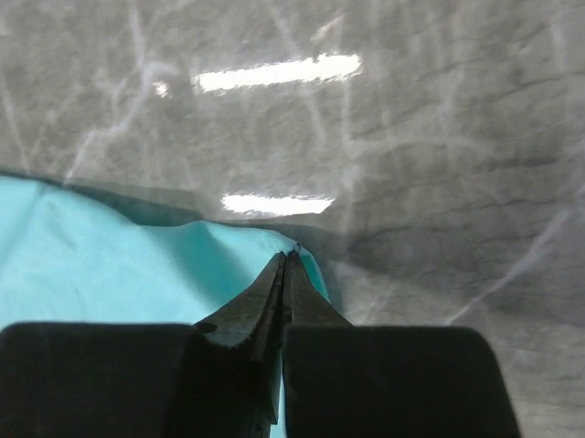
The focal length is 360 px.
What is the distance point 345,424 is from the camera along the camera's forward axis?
2.9cm

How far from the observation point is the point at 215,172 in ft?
0.54

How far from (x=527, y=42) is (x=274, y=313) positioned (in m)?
0.10

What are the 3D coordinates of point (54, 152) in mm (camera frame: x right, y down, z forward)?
(-150, -39, 217)

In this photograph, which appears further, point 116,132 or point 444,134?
point 116,132

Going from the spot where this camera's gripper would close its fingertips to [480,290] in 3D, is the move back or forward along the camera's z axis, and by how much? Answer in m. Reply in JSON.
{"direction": "back", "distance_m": 0.019}

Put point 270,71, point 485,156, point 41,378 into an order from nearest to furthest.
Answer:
point 41,378, point 485,156, point 270,71

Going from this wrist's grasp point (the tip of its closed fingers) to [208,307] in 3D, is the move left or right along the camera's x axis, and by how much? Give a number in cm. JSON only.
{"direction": "left", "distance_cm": 4.4}

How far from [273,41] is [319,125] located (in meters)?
0.03

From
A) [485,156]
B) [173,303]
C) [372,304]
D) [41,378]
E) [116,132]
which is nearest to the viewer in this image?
[41,378]

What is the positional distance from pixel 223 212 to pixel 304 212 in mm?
44

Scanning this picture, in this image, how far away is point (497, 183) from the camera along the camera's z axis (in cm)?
11.4

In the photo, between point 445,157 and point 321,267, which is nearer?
point 445,157

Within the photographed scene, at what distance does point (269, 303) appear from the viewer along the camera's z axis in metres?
0.09

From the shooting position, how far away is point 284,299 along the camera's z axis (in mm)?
97

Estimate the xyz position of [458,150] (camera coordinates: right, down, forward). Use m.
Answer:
(0.051, -0.022, 0.115)

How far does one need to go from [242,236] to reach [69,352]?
13.8 cm

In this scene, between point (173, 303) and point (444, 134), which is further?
point (173, 303)

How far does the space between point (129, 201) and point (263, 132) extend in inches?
4.06

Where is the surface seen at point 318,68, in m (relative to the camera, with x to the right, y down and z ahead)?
(0.007, -0.052, 0.125)

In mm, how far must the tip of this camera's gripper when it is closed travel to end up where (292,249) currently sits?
10

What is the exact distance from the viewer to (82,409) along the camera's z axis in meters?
0.03

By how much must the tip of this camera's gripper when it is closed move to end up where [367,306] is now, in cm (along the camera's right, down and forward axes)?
(3.5, 2.0, 0.7)

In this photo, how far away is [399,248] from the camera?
0.14 metres

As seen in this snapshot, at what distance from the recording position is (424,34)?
4.21 inches

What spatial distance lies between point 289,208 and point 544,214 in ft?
0.30

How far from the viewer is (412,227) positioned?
5.22 inches
